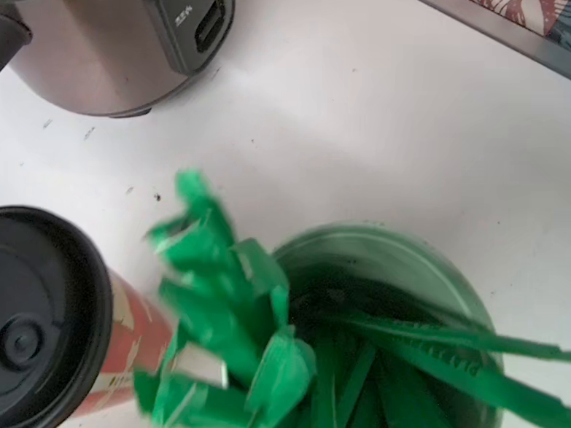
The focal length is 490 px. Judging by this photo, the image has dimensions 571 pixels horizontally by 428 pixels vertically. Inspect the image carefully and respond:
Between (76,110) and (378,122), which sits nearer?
(76,110)

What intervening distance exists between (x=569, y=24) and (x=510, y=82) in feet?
0.24

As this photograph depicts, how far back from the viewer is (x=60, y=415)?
6.94 inches

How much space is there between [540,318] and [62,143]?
0.38 m

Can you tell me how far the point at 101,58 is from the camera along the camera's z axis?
0.31 meters

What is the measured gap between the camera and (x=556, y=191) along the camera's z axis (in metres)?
0.37

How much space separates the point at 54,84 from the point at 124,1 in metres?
0.10

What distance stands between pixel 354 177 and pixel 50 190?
0.24 meters

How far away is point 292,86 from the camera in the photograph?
1.326 feet

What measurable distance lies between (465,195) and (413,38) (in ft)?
0.43

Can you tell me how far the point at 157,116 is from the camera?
0.40 meters

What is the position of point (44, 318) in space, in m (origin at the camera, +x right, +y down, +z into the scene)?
(-0.088, 0.035, 0.173)

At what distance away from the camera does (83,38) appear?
0.29 metres

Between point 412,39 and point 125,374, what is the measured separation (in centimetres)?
32.8

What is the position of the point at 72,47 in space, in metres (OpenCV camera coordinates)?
(-0.133, -0.097, 0.292)

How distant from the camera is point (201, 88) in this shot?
40.7 cm

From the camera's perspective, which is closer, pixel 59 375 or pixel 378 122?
pixel 59 375

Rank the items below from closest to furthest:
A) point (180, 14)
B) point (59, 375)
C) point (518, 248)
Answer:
point (59, 375) → point (180, 14) → point (518, 248)

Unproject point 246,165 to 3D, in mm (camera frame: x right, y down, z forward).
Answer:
(-33, -36, 385)

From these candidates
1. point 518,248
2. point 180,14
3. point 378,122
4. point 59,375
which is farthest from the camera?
point 378,122

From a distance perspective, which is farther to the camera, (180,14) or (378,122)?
(378,122)

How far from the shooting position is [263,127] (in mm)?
394

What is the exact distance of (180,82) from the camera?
361 mm
